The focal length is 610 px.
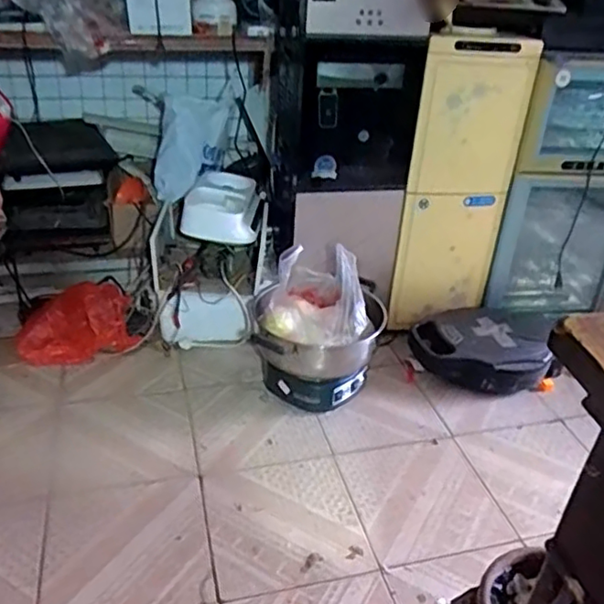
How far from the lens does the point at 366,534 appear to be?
1.22 m

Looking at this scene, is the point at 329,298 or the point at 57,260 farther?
the point at 57,260

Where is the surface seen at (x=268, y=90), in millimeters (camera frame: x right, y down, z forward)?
(-98, -622, 1803)

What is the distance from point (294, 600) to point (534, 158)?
1.25 meters

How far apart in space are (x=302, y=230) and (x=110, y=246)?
0.61 m

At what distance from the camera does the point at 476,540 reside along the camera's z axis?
122.4 cm

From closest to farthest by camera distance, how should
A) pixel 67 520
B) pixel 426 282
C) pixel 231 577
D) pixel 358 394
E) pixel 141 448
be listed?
pixel 231 577 → pixel 67 520 → pixel 141 448 → pixel 358 394 → pixel 426 282

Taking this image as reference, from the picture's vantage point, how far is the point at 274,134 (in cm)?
174.4

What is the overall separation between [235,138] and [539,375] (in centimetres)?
119.7

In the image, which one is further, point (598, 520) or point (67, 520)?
point (67, 520)

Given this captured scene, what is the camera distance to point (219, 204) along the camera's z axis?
1641mm

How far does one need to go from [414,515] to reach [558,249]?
104.8cm

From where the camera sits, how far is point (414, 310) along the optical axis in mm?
1815

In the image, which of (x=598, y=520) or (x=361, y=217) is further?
(x=361, y=217)

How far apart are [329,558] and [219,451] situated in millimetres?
372

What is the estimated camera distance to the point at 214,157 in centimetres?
183.1

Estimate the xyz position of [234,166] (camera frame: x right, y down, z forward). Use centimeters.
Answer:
(-23.1, -46.6, 210.4)

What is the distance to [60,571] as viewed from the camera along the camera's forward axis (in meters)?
1.13

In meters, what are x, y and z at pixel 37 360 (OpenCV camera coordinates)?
(-0.720, 0.158, 1.668)

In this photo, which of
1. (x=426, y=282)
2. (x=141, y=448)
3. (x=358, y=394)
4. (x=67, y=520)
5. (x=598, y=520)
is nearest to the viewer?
(x=598, y=520)

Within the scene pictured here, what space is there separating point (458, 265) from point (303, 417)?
657 millimetres

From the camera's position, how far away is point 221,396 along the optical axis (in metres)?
1.58

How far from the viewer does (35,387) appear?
160.1cm
